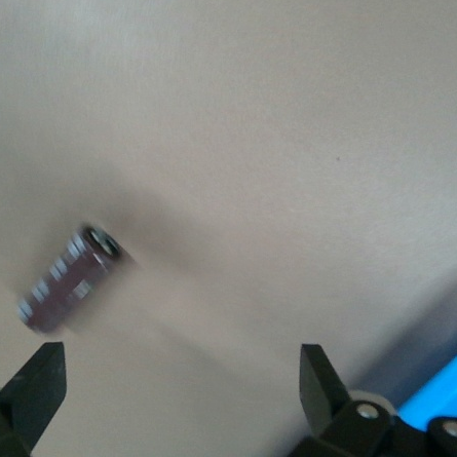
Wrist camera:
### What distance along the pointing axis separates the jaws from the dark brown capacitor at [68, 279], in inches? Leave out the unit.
2.2

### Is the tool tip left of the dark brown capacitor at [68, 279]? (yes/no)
No

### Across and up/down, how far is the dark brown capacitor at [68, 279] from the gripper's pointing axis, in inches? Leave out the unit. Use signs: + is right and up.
-2.6, 0.9

